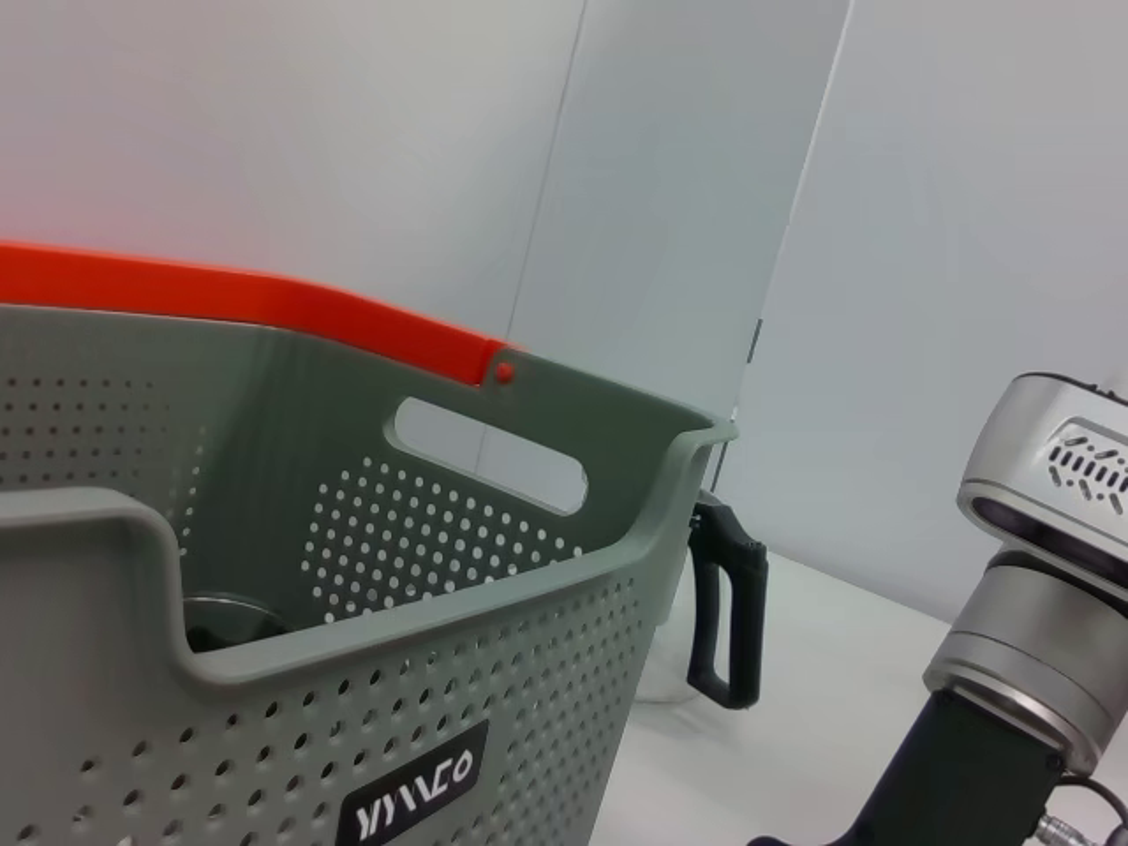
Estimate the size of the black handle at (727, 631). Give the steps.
Physical size ≈ 10.9 cm
Opposite edges: (726, 707), (729, 508)
Size in pixels = √((729 − 726)² + (707 − 508)²) = 199 px
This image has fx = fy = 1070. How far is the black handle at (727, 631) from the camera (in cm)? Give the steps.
Distance from the camera = focal length × physical size / size in pixels = 1070 × 10.9 / 199 = 58.6 cm
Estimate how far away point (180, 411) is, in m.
0.489
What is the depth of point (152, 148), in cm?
46.1
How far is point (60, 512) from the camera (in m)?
0.163
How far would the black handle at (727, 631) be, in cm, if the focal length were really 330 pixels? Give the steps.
Distance from the camera = focal length × physical size / size in pixels = 330 × 10.9 / 199 = 18.1 cm
